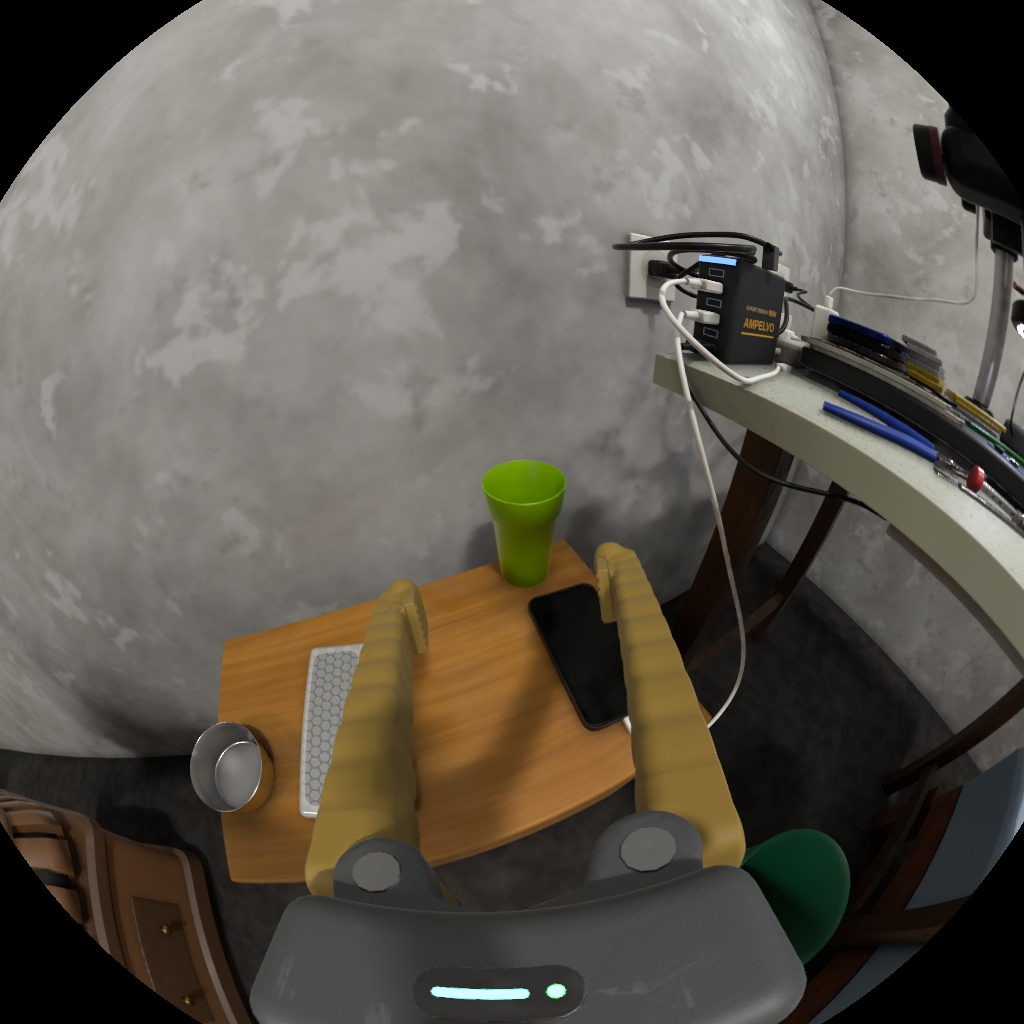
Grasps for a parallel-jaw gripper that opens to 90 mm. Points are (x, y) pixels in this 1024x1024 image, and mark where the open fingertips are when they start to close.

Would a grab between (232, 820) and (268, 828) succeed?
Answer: No

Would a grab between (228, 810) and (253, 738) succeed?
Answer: No

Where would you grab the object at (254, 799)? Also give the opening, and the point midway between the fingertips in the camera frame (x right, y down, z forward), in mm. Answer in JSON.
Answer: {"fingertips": [[255, 825], [279, 749]], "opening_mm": 78, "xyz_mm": [-204, 229, 187]}

